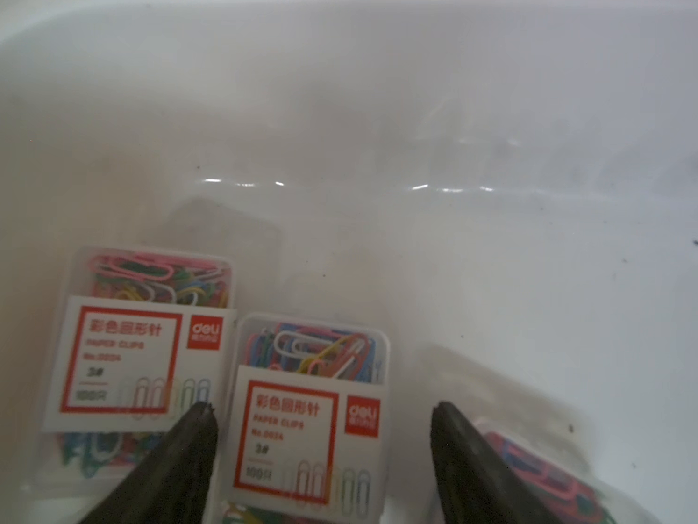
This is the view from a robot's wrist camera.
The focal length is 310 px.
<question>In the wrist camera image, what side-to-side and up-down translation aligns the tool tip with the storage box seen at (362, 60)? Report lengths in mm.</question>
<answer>right: 10 / up: 91</answer>
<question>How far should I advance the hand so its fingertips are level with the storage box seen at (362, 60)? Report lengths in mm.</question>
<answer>34</answer>
